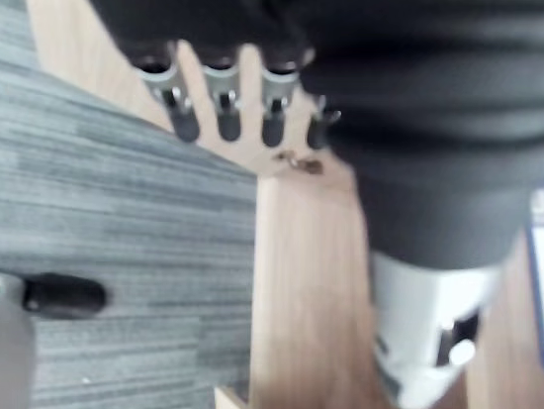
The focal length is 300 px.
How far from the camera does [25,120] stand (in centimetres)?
47.3

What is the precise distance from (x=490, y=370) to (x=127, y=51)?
0.367 metres

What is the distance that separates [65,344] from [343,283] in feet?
1.760

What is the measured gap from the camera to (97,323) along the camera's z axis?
477 mm

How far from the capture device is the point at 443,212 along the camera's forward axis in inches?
2.01

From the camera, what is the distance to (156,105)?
0.463 metres

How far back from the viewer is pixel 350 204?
2.394 feet

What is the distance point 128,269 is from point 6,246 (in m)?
0.171

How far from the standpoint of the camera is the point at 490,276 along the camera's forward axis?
55 mm

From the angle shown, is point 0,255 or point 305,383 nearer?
point 0,255

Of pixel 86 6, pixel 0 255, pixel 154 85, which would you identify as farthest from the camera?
pixel 0 255

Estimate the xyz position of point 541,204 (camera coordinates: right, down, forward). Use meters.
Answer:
(0.311, 0.000, 0.345)

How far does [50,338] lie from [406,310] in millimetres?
558

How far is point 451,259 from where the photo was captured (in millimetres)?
54

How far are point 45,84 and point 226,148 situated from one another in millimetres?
313

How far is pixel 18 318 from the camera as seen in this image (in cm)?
25.1

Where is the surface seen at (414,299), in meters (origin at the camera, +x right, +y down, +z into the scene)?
(0.030, 0.020, 0.063)

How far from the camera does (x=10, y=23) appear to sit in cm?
48.3

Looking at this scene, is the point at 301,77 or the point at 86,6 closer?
the point at 301,77

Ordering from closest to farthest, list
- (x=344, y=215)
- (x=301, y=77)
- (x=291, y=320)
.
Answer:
(x=301, y=77)
(x=291, y=320)
(x=344, y=215)

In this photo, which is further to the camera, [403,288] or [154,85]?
[154,85]

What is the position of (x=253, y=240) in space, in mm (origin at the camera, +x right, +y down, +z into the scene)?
(-42, 77, 649)

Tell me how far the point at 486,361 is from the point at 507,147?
32.2cm
